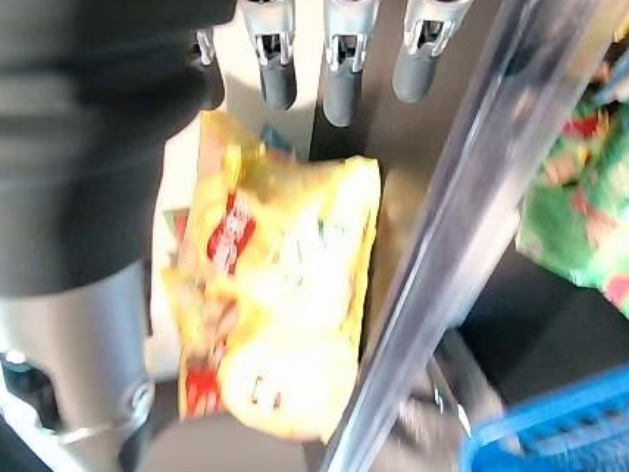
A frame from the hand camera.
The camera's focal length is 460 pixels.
Compute the depth of the point at <606, 28> in camera coordinates.
Answer:
19.3 centimetres from the camera.
Which one is closer to the lens, the point at <510, 113> or the point at <122, 362>, in this image?
Answer:
Going with the point at <122, 362>.
Could you work out the distance between the point at <83, 272> and the point at <272, 213>?
Answer:
About 33.9 centimetres apart.
Check whether the point at <241, 313> lies at a greater depth than the point at <81, 285>. (Y/N)
Answer:
Y
Tell me the distance from the viewpoint to the point at <272, 213>.
Answer:
40.0 centimetres from the camera.
How far away does the point at <83, 272> sit from the point where this was shot?
Answer:
Around 6.2 centimetres.
Estimate the real-world distance between the point at <606, 28> and the point at <81, 285>.
Answer:
Just about 21.6 centimetres.
